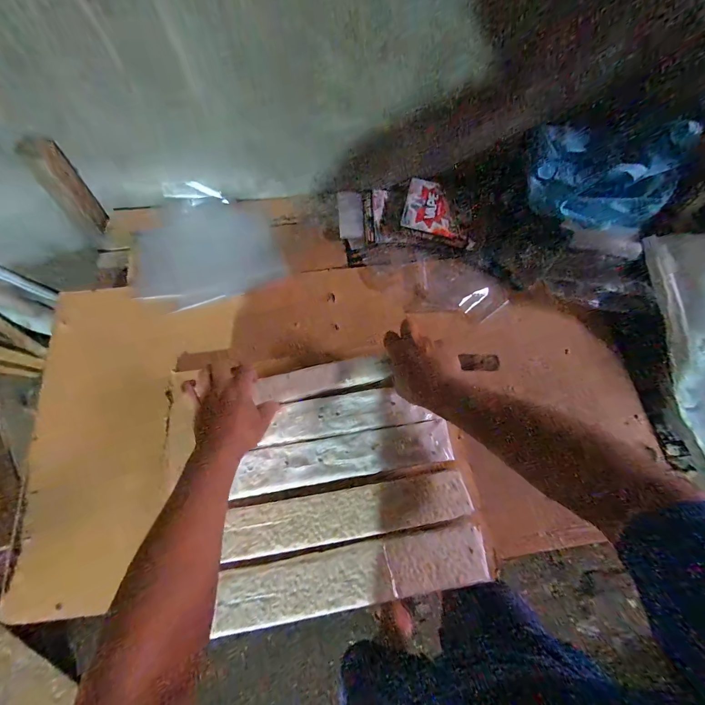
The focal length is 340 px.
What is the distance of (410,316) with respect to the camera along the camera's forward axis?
24.56 inches

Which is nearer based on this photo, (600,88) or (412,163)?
(600,88)

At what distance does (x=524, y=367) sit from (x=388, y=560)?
1.320 ft

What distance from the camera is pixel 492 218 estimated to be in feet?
2.145

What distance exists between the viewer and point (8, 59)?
1.522ft

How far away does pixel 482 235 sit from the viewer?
0.655 m

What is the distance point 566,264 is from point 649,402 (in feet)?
0.930

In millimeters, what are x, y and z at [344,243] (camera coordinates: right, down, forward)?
(-15, -225, 694)

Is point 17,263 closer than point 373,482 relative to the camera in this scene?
No

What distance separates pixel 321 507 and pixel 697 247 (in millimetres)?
830

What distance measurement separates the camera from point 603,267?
597 mm

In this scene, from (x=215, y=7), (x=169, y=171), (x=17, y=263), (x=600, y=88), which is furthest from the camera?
(x=17, y=263)

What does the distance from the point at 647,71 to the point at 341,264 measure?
534 millimetres

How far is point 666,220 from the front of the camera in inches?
22.58

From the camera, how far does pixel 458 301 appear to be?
2.061ft

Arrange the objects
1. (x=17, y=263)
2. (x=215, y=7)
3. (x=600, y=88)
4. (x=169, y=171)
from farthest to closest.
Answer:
(x=17, y=263)
(x=169, y=171)
(x=600, y=88)
(x=215, y=7)

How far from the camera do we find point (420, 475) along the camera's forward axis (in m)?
0.487

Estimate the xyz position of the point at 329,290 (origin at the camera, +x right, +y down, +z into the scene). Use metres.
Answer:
(-0.044, -0.121, 0.657)

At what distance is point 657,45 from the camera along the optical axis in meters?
0.452

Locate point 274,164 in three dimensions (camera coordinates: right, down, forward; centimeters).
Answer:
(-15.0, -36.5, 65.2)

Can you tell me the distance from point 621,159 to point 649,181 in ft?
0.199

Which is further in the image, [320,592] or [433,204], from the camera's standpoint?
[433,204]

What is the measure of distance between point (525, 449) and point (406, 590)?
240 millimetres
